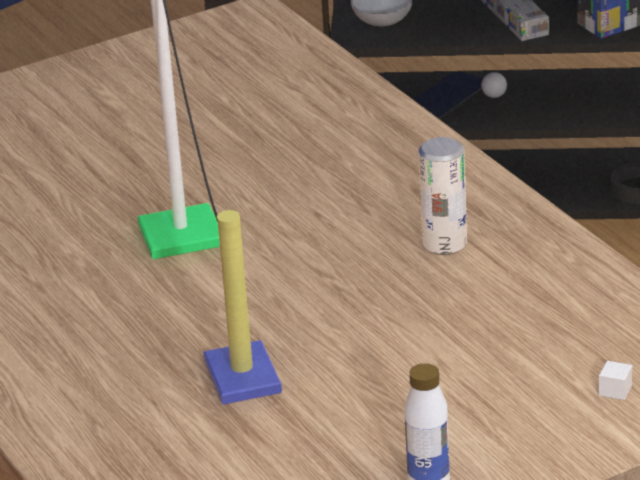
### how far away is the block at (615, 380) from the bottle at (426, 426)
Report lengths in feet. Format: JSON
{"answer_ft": 0.9}

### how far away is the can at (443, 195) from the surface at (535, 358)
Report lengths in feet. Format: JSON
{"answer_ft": 0.8}

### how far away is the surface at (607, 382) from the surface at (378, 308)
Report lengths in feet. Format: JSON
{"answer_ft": 1.0}

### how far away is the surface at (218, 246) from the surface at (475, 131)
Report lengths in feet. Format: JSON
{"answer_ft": 4.1}

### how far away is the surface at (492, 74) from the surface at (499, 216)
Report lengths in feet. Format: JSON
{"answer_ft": 4.1}

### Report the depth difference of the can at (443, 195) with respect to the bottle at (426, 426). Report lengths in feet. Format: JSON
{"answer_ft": 1.3}

